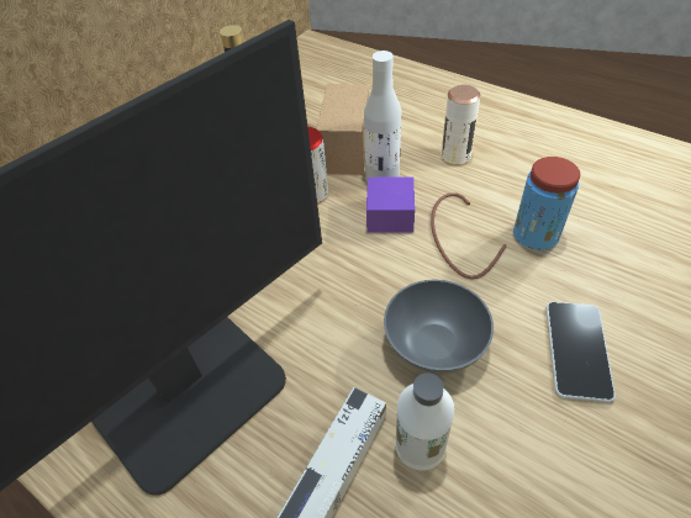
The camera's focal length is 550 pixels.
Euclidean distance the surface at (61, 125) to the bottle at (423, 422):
76.9 centimetres
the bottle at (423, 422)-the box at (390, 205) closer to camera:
the bottle
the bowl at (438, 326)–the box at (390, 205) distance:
21.0 centimetres
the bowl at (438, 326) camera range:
76.1 centimetres
